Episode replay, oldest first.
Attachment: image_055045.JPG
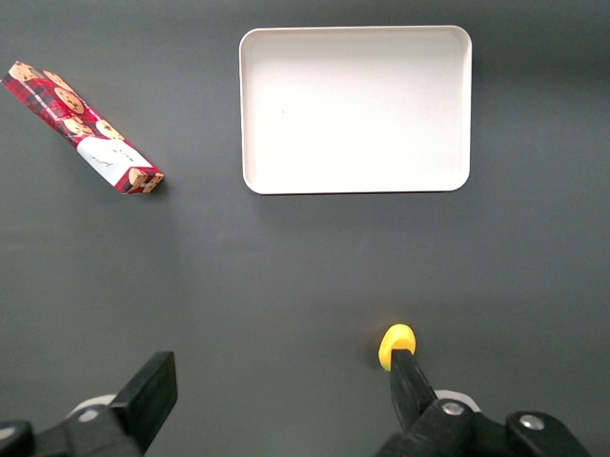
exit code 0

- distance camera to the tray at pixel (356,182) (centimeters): 60.0
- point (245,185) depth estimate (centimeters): 60.2
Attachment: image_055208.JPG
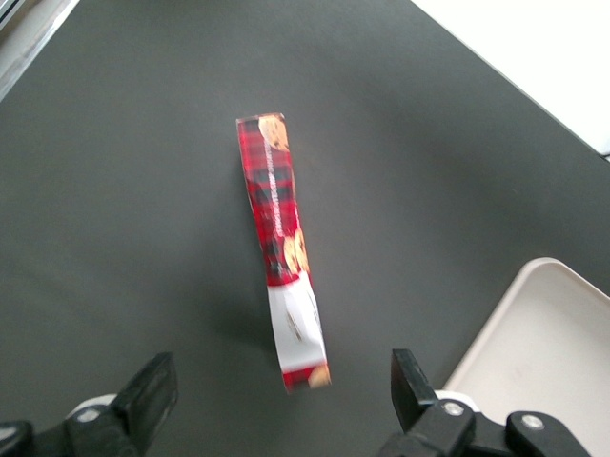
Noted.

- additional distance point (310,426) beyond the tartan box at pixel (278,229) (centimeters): 8.3
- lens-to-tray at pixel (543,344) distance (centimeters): 41.6
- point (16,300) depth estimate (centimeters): 36.3
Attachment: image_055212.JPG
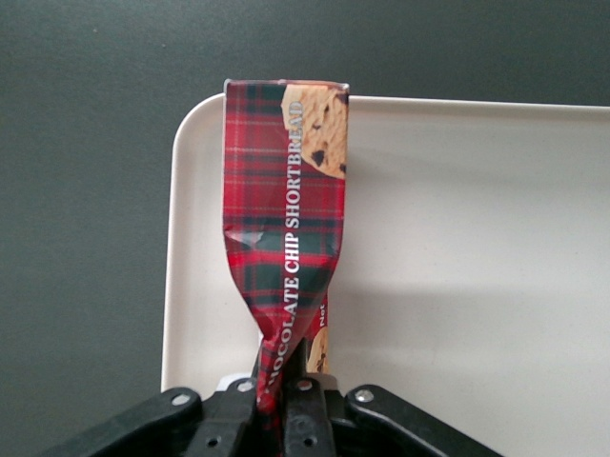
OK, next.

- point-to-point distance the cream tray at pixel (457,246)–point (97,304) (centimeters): 18.1
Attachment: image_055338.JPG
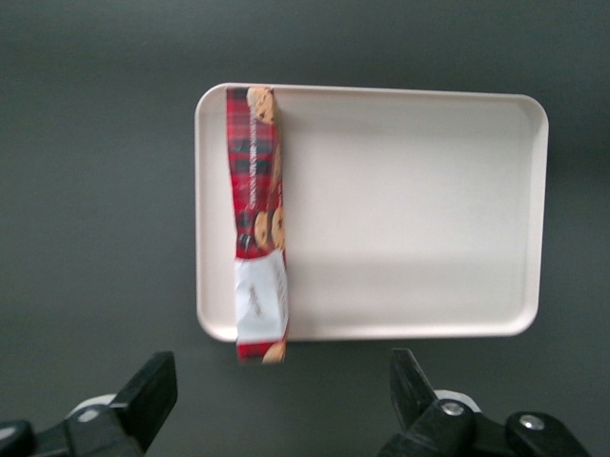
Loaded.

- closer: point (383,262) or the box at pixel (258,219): box at pixel (258,219)
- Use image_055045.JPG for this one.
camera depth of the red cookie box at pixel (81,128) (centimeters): 52.7
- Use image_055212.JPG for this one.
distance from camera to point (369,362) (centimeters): 18.5
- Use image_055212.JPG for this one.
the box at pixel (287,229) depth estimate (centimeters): 11.2
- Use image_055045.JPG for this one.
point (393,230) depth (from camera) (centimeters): 60.9
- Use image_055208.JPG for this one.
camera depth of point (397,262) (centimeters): 39.8
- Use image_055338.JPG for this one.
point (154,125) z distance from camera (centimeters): 34.5
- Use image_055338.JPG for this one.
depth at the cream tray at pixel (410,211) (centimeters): 37.2
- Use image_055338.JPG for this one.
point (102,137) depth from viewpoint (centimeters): 34.1
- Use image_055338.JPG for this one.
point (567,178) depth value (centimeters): 38.3
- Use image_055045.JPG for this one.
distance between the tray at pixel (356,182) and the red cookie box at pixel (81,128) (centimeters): 41.5
